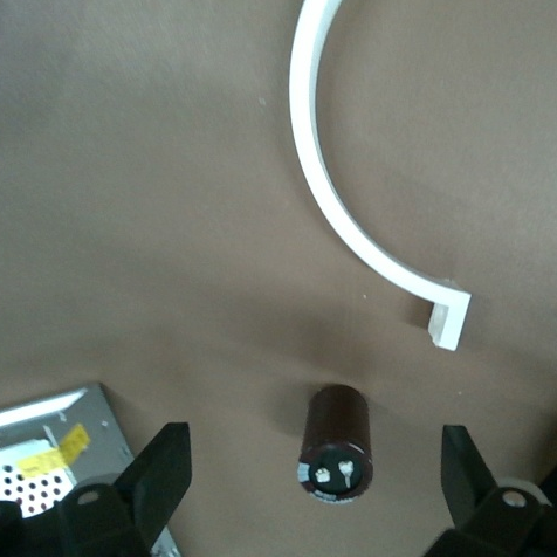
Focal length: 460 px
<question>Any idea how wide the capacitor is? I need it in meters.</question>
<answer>~0.027 meters.</answer>
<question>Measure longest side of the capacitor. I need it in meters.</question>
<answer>~0.052 meters.</answer>
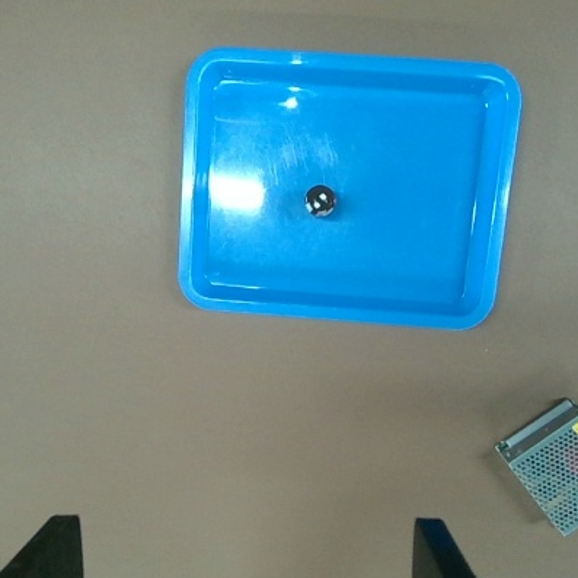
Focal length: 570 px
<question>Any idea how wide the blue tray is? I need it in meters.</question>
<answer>~0.337 meters.</answer>
